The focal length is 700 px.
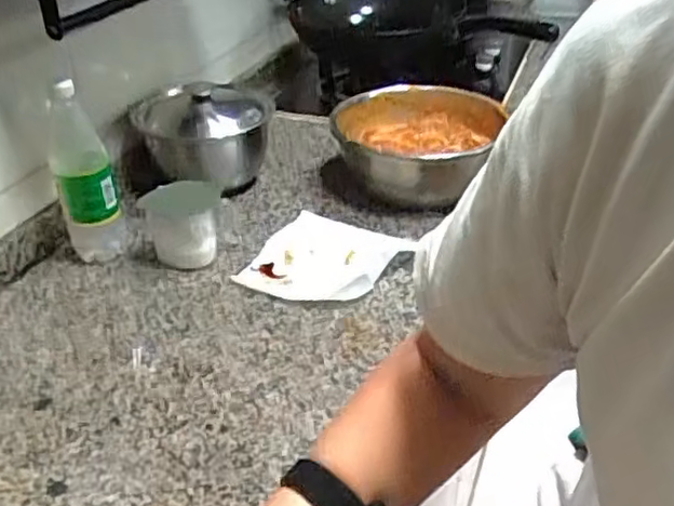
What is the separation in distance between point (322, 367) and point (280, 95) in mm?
784

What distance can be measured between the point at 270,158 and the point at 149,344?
498 millimetres

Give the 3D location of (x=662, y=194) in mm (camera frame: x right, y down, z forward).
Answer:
(105, -19, 220)

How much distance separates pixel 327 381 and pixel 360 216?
1.127 ft

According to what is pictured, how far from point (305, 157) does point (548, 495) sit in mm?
859

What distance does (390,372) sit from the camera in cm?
42.1

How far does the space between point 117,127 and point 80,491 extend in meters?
0.597

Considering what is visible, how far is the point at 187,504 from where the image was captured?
0.629m

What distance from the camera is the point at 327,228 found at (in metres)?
1.005

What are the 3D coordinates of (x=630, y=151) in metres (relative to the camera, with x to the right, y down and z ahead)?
(0.096, -0.033, 0.226)

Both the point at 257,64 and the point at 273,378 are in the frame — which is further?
the point at 257,64

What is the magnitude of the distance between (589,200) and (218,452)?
0.525 meters

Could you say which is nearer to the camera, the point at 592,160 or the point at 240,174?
the point at 592,160

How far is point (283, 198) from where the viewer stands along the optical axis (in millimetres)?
1106

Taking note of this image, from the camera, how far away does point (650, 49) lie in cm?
21.8

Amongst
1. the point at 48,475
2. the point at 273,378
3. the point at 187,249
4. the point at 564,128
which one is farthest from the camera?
the point at 187,249

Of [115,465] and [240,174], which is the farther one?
[240,174]

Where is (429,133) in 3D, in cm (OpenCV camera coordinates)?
(15.1, -19.6, 114.0)

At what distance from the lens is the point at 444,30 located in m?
1.580

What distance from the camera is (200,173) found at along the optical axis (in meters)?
1.094

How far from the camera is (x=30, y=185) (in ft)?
3.170

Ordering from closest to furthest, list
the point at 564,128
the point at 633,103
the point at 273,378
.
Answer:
the point at 633,103 → the point at 564,128 → the point at 273,378

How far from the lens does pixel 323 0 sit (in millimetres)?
1444
